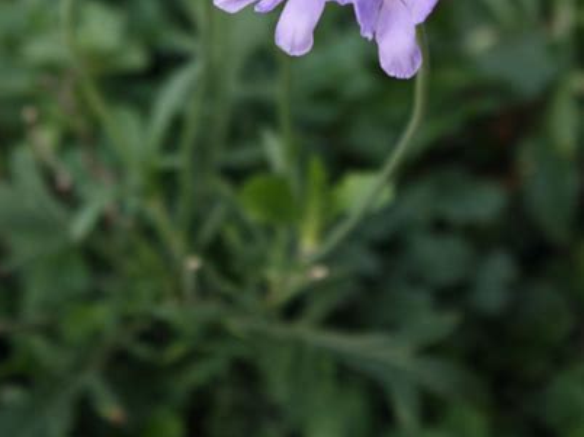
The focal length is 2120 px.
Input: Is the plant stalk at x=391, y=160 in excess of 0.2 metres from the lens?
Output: Yes.
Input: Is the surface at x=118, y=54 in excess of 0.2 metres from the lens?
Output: Yes.
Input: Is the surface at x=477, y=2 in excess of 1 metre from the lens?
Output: No.
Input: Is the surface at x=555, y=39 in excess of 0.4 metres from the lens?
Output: Yes.
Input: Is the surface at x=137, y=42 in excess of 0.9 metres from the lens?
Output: No.
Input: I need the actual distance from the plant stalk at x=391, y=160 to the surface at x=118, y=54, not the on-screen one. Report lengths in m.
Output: 0.147 metres.
